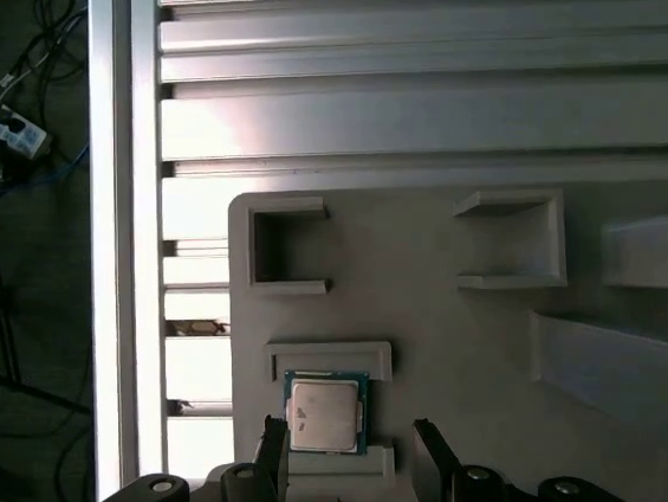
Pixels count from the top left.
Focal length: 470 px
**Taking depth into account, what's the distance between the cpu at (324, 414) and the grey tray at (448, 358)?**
6 centimetres

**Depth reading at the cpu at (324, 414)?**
21 centimetres

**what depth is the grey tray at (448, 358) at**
22 centimetres

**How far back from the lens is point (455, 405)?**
22 centimetres

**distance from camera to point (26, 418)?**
108 centimetres

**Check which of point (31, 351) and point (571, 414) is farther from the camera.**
Point (31, 351)

